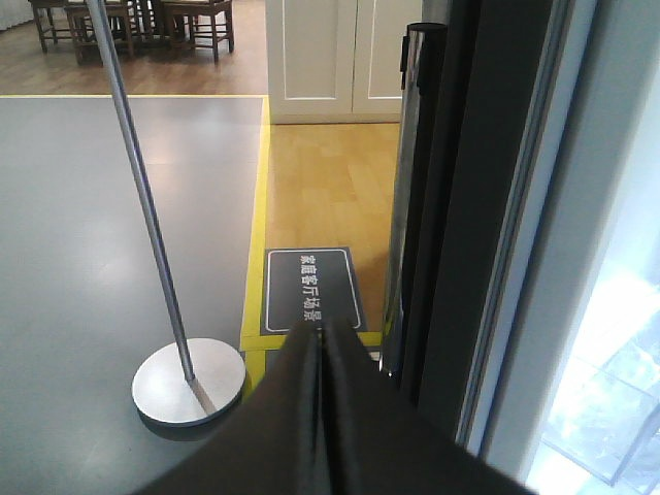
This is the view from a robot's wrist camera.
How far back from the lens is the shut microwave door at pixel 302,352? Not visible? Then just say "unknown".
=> unknown
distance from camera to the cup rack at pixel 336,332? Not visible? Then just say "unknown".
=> unknown
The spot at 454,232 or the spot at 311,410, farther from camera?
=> The spot at 454,232
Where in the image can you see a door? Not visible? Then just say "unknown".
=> 453,206
